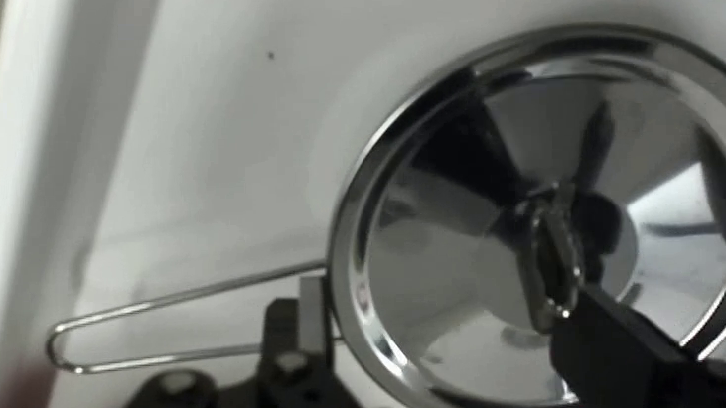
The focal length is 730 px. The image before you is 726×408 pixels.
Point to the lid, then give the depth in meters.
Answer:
(482,259), 0.176 meters

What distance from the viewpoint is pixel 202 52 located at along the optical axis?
6.66 inches

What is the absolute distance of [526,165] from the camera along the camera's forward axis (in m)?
0.17

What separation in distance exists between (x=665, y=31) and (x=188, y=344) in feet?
0.47

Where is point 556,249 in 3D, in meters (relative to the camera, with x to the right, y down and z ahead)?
(0.043, 0.010, 0.167)

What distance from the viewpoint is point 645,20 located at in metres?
0.17

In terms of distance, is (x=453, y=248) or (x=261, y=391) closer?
(x=261, y=391)

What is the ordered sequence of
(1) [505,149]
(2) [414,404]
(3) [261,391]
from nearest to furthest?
1. (3) [261,391]
2. (1) [505,149]
3. (2) [414,404]

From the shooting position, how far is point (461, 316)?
18.1cm

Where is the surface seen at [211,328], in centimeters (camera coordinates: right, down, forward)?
(-4.2, 3.4, 19.7)

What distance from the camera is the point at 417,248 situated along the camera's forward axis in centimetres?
17.4

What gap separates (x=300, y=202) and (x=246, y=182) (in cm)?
1.4

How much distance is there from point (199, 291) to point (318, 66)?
68 mm

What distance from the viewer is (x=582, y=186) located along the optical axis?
0.17 m

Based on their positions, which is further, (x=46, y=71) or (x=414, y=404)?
(x=414, y=404)

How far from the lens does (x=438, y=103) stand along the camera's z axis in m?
0.16

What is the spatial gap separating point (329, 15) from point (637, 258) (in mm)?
92

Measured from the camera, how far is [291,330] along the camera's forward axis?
14.5cm
